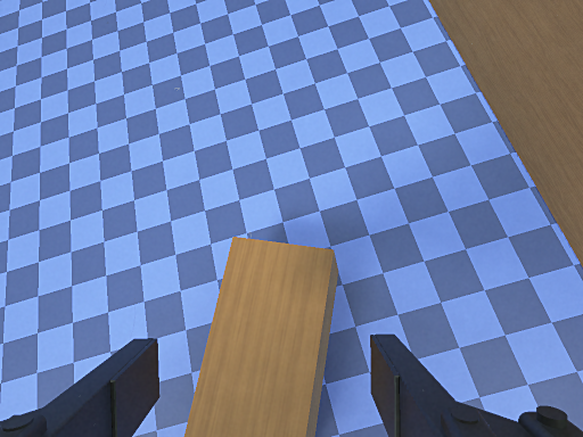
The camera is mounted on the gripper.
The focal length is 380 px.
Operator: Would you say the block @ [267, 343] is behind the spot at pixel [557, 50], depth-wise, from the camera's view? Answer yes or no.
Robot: no
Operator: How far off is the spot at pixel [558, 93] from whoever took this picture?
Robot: approximately 101.0 centimetres
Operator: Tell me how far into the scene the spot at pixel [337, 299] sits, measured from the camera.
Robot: approximately 25.5 centimetres
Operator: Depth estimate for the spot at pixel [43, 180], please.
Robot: approximately 33.4 centimetres
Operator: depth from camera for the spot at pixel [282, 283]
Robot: approximately 20.9 centimetres
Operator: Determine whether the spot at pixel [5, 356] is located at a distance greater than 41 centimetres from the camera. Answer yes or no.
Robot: no
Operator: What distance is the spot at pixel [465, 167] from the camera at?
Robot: approximately 27.3 centimetres
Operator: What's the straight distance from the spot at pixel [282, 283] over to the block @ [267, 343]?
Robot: approximately 3.2 centimetres
